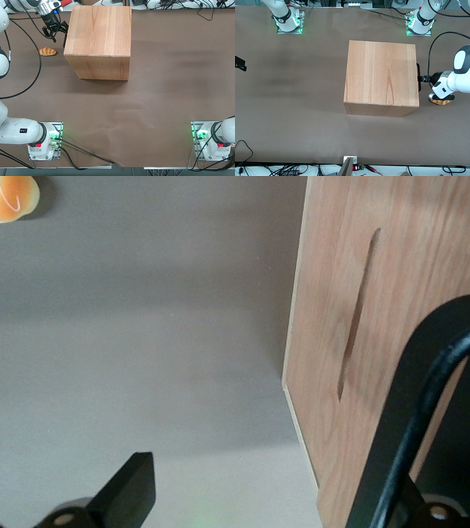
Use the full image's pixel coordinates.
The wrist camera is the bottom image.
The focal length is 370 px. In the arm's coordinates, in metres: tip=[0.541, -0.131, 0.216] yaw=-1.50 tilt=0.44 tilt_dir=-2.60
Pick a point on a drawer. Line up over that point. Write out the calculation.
Drawer: at (430, 256)
Going straight down, the gripper lands at: (224, 256)
Error right in the picture ~ 0.079 m
Error up in the picture ~ 0.070 m
Picture right, in the arm's axes = (cos(yaw), sin(yaw)) = (cos(-1.50), sin(-1.50)) = (0.071, -0.997)
Picture up, in the arm's axes = (-sin(yaw), cos(yaw)) = (0.997, 0.071)
Move = error right * picture right + error up * picture up = 0.079 * (0.071, -0.997) + 0.070 * (0.997, 0.071) = (0.075, -0.074) m
New position = tip + move = (0.541, -0.131) + (0.075, -0.074) = (0.616, -0.205) m
Length of the move = sqrt(0.075**2 + (-0.074)**2) = 0.105 m
Already lined up (within 0.02 m)? 0.105 >= 0.02, so no
